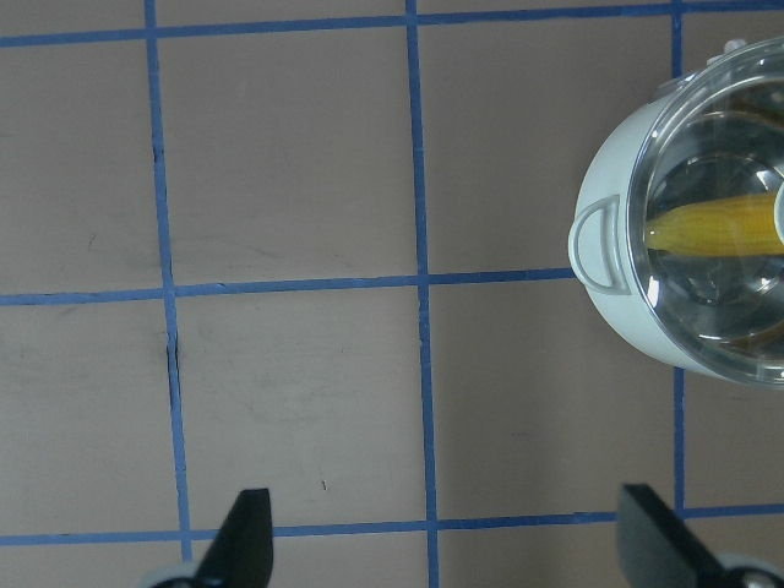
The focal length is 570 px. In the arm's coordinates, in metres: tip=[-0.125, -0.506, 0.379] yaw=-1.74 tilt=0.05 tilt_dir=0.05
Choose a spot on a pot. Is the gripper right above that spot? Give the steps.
Pot: pixel (604, 234)
Spot straight below the gripper: (413, 335)
Gap right in the image ≈ 0.140 m
Gap up in the image ≈ 0.087 m
Image right, in the arm's axes = (cos(yaw), sin(yaw)) = (cos(-1.74), sin(-1.74)) = (-0.168, -0.986)
Image up, in the arm's axes = (-sin(yaw), cos(yaw)) = (0.986, -0.168)
Move = gap right · image right + gap up · image up = 0.140 · (-0.168, -0.986) + 0.087 · (0.986, -0.168) = (0.062, -0.153) m
New position = tip + move = (-0.125, -0.506) + (0.062, -0.153) = (-0.063, -0.659) m
Length of the move = √(0.062² + (-0.153)²) = 0.165 m
Lined up (within 0.02 m)? 0.165 ≥ 0.02, so no
